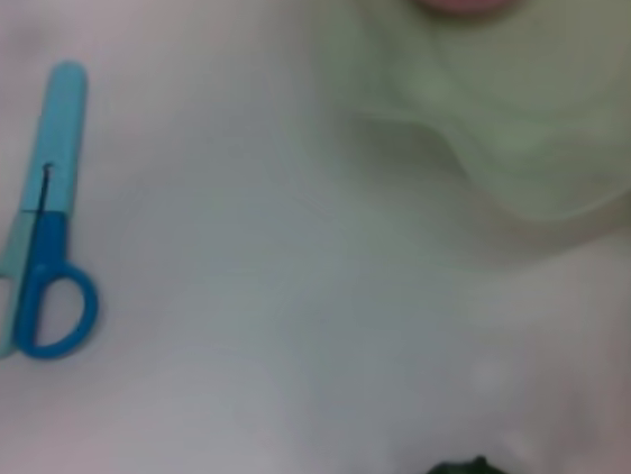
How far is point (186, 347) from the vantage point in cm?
25.0

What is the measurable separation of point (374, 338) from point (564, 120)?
0.401ft

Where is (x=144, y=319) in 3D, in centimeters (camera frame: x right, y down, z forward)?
(-6.3, 3.1, 25.4)

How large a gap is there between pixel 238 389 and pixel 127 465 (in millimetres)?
44

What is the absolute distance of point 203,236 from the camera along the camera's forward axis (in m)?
0.27

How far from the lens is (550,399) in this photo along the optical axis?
0.24 m

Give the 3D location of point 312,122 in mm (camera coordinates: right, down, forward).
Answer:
(-1, -48, 285)

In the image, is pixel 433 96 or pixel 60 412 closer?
pixel 60 412

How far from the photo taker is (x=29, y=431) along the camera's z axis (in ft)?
0.78

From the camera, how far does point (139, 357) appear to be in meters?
0.25

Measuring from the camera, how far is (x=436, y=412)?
24.0cm

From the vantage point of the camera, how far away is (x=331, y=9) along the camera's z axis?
0.998 ft

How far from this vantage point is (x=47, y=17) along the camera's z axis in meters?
0.30

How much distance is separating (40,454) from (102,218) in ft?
0.29

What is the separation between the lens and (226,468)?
23.4cm

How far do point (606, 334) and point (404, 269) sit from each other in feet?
0.26

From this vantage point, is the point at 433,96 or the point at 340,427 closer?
the point at 340,427

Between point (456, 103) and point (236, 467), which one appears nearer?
point (236, 467)

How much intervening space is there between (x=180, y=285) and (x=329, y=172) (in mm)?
74

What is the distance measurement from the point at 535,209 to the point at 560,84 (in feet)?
0.20

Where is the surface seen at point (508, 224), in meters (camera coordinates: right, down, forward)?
(0.076, -0.005, 0.267)
